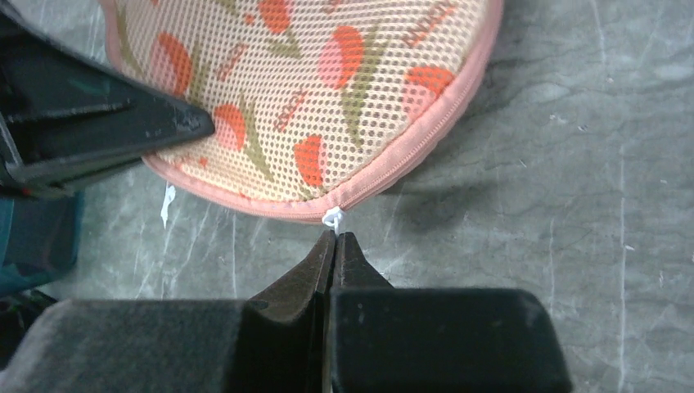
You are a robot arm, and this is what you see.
Query: Measure point (10,108) to point (42,210), straight line.
[A] 75.7 centimetres
[B] 51.2 centimetres
[C] 23.3 centimetres
[D] 34.6 centimetres
Result: C
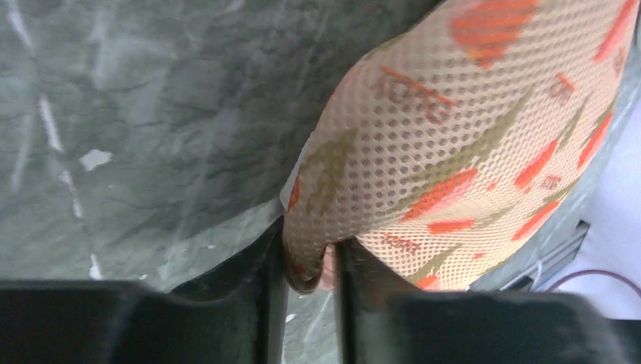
Query: Measure point (217,189) to point (53,221), straight line.
[A] 1.3 centimetres
[B] 5.5 centimetres
[C] 2.7 centimetres
[D] 0.6 centimetres
Result: B
